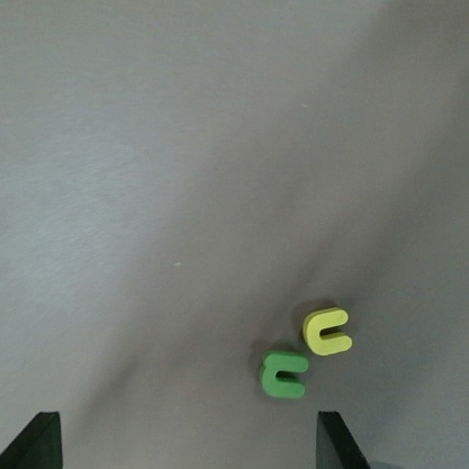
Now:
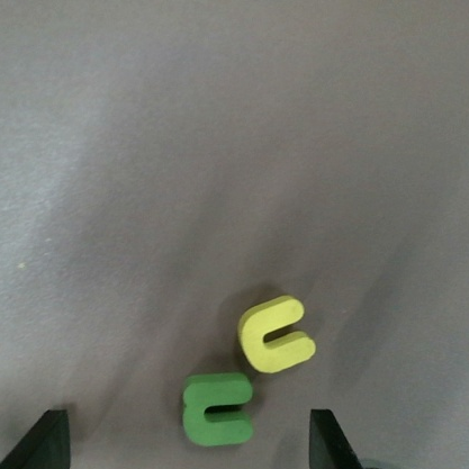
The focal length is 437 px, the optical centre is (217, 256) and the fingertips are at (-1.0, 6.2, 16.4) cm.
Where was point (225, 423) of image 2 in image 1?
[288, 383]
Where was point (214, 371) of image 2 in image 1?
[285, 348]
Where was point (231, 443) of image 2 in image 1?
[290, 397]
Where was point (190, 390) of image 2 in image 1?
[269, 358]
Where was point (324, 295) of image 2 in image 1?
[362, 311]
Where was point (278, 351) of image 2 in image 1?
[328, 342]
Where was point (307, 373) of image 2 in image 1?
[345, 359]
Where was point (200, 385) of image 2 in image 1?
[276, 356]
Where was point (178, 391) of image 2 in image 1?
[260, 358]
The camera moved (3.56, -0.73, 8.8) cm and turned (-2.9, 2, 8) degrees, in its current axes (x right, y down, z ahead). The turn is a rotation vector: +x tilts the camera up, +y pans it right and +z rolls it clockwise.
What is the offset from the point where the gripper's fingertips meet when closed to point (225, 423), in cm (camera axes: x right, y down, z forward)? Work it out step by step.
Same point in image 1: (288, 383)
Lens distortion: small
Without the rotation = (288, 383) rotated by (2.9, -2, -8) degrees = (287, 349)
Disparity in y = 349 - 423 = -74 px
Pixels from centre = 349 - 256 = 93 px
Depth = (focal length * move down - pixels from centre * move ahead) / disparity = (437 * (-0.73) - 93 * 8.8) / (-74) = (-319.01 - 818.4) / (-74) = -1137.41 / (-74) = 15.4 cm
Right of the camera = (x - centre x) * depth / focal length = (225 - 217) * 15.4 / 437 = 0.3 cm
Down from the camera = (y - centre y) * depth / focal length = (423 - 256) * 15.4 / 437 = 5.9 cm
Offset = (right, down, depth) - fingertips = (0.3, 5.9, 15.4) - (-1.0, 6.2, 16.4) = (1.3, -0.3, -1.0) cm
Would closing now pinch that exact spot? yes
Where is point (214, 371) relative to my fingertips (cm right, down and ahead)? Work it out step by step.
Same point in image 1: (285, 348)
Lens distortion: small
Without the rotation = (285, 348) rotated by (2.9, -2, -8) degrees = (279, 316)
Disparity in x = 279 - 214 = 65 px
Pixels from centre = 279 - 217 = 62 px
Depth = (focal length * move right - pixels from centre * move ahead) / disparity = (437 * 3.56 - 62 * 8.8) / 65 = (1555.72 - 545.6) / 65 = 1010.12 / 65 = 15.5 cm
Right of the camera = (x - centre x) * depth / focal length = (214 - 217) * 15.5 / 437 = -0.1 cm
Down from the camera = (y - centre y) * depth / focal length = (371 - 256) * 15.5 / 437 = 4.1 cm
Offset = (right, down, depth) - fingertips = (-0.1, 4.1, 15.5) - (-1.0, 6.2, 16.4) = (0.9, -2.1, -0.9) cm
Would closing now pinch that exact spot? no
